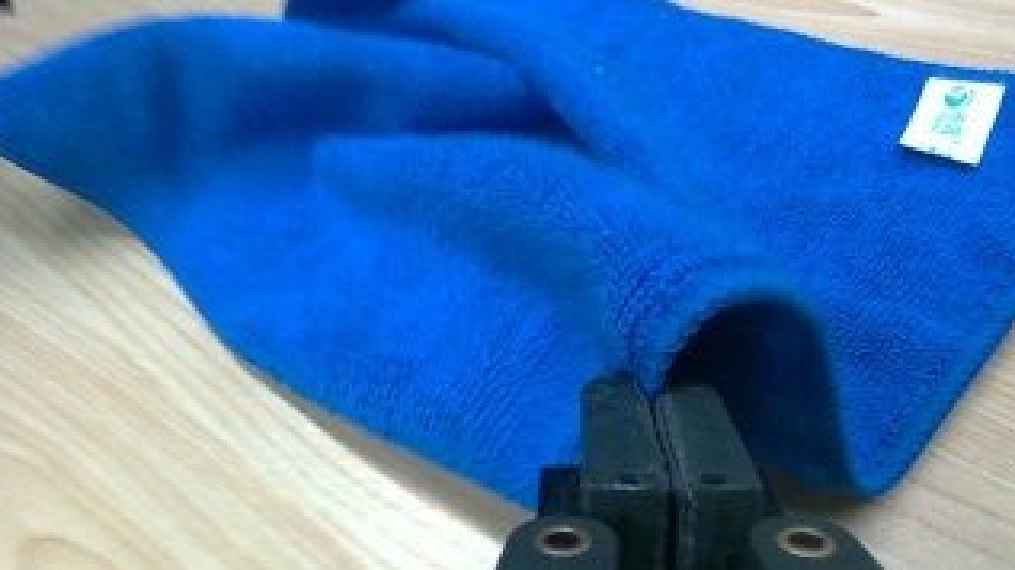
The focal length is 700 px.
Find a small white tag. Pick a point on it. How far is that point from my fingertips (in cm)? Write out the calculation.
Where the fingertips would meet: at (639, 424), depth ≈ 11.2 cm
Small white tag: at (946, 132), depth ≈ 18.8 cm
Ahead = object depth - fingertip depth = 18.8 - 11.2 = 7.6 cm
Right of the fingertips ≈ 9.0 cm
Down from the fingertips ≈ -7.5 cm
Total distance = √(ahead² + right² + down²) = √(7.6² + 9.0² + (-7.5)²) = 14.0 cm
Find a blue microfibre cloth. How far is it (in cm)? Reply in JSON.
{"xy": [475, 203], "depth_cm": 16.2}
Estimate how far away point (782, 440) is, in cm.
12.5
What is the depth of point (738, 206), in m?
0.186
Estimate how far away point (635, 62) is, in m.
0.235
